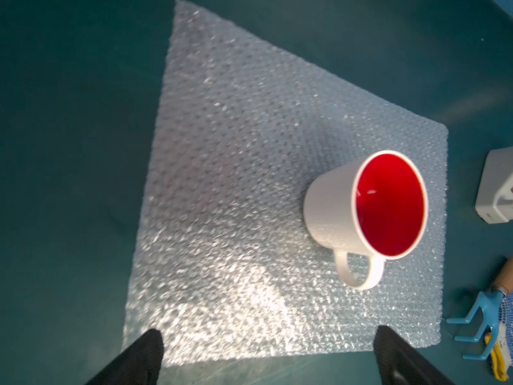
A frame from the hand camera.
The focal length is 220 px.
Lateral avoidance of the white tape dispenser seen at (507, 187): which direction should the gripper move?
left
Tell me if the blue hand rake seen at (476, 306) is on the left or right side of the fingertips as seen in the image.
right
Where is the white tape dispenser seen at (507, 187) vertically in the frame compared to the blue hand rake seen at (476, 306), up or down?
up
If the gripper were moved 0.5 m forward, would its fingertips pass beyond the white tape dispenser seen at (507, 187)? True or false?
true
